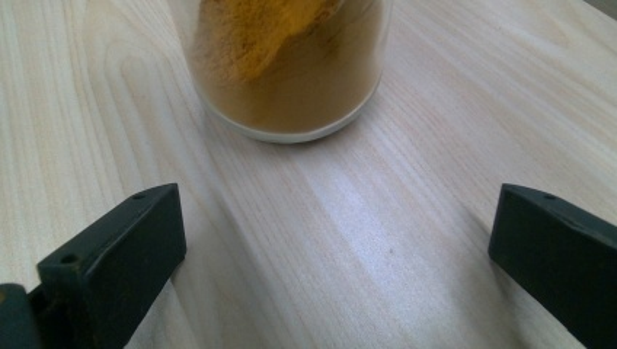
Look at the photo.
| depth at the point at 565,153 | 16 cm |
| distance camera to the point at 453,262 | 13 cm |
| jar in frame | yes |
